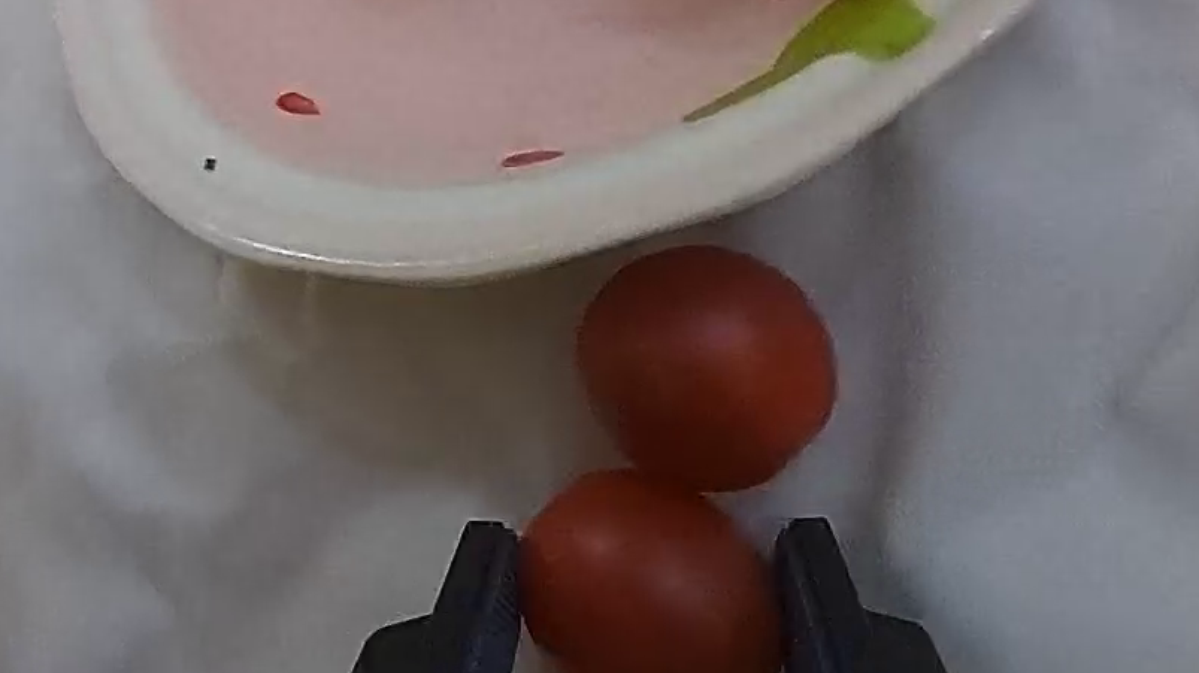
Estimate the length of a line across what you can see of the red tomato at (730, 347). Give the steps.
True size ≈ 2.9 cm
Endpoints: (612, 434), (804, 294)
Size in pixels = √((804 − 612)² + (434 − 294)²) = 238 px
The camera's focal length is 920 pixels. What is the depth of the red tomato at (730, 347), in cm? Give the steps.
Depth = focal length × true size / size in pixels = 920 × 2.9 / 238 = 11.2 cm
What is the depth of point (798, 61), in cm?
11.4
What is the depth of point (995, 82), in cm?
11.6
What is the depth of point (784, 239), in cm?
12.4
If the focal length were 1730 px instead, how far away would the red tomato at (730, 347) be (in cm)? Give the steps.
Depth = focal length × true size / size in pixels = 1730 × 2.9 / 238 = 21.1 cm
